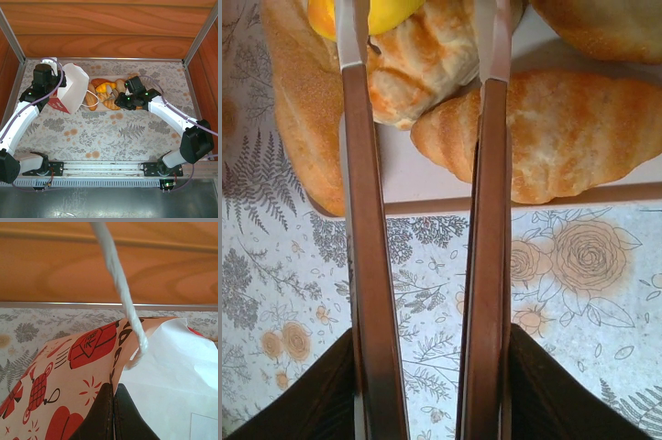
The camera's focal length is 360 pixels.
Current distance from fingertips to the croissant at 570,133?
11.7 centimeters

What is the long loaf at 301,110's position relative to the fingertips, in the tool frame?
8.2 centimeters left, 3.3 centimeters up and 16.5 centimeters forward

Give me the fingertip distance to the pale pink tray at 405,179.
17.3 centimeters

